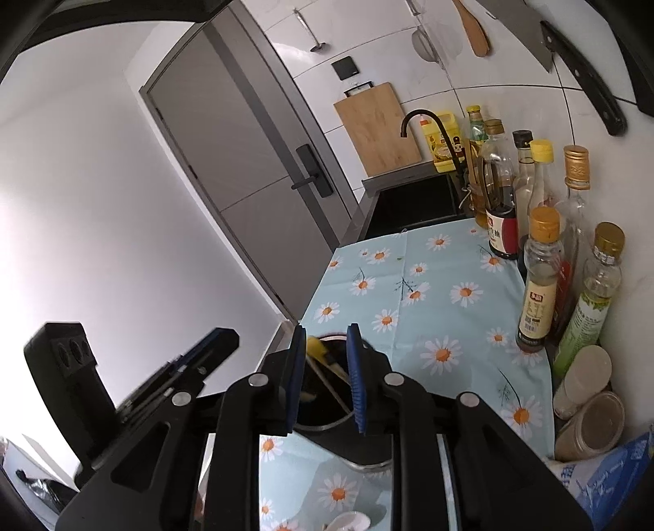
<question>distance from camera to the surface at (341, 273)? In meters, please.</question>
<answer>Approximately 0.64 meters.</answer>
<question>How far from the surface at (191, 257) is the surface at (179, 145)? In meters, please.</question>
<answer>The distance is about 0.73 meters.</answer>
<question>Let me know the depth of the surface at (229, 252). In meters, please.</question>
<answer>Close to 1.68 meters.</answer>
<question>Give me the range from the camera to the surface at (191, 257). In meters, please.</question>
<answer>1.41 meters from the camera.</answer>
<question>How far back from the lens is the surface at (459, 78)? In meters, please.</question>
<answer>It's about 0.54 meters away.</answer>
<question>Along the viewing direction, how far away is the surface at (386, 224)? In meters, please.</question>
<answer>Roughly 0.83 meters.</answer>
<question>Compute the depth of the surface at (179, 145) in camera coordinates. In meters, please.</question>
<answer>It's roughly 1.23 meters from the lens.</answer>
